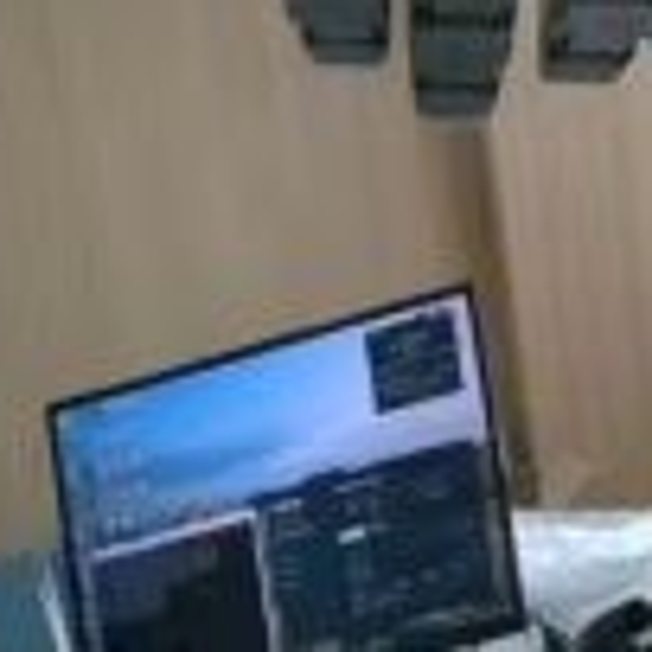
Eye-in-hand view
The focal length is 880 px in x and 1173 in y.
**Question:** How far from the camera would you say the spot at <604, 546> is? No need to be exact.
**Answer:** About 108 centimeters

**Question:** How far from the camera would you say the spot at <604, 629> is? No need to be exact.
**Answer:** About 104 centimeters

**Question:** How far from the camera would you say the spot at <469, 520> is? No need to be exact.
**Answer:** About 102 centimeters

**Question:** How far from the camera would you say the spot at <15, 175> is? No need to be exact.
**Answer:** About 283 centimeters

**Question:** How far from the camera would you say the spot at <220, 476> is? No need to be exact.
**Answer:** About 107 centimeters

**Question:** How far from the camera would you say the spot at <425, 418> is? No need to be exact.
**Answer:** About 104 centimeters

